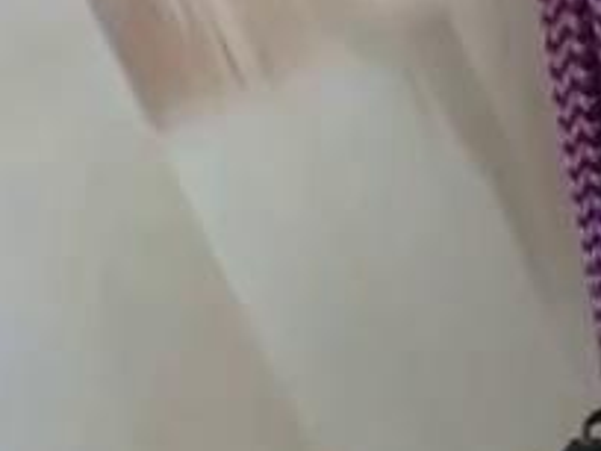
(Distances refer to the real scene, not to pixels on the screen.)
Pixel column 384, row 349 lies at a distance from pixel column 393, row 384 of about 0.5 cm.
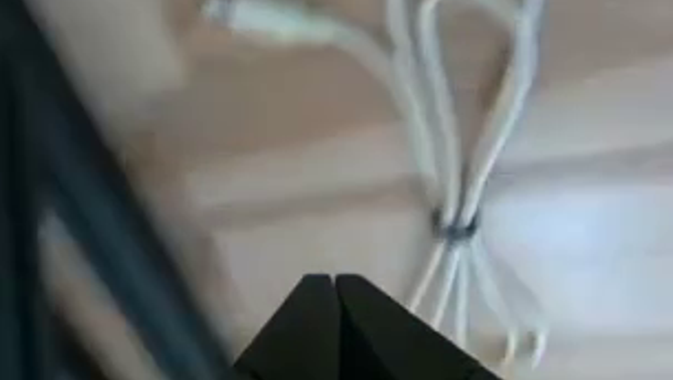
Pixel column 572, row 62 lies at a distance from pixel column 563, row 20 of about 1.3 cm.
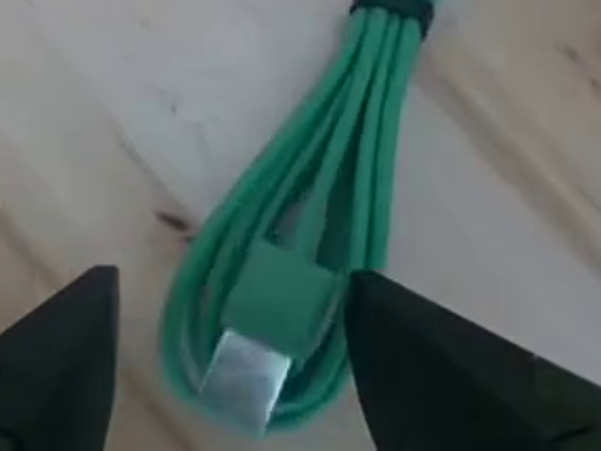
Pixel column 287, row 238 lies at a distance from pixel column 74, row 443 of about 5.7 cm.
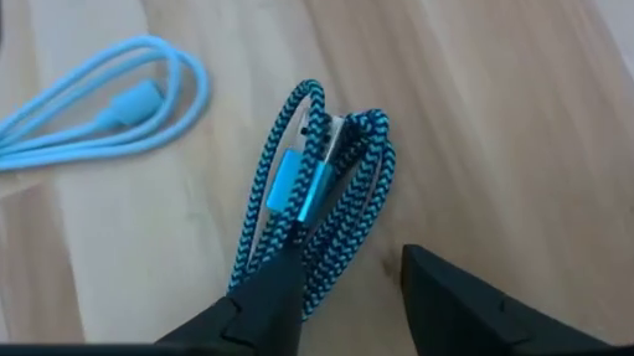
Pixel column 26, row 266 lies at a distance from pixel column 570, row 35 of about 17.0 cm.
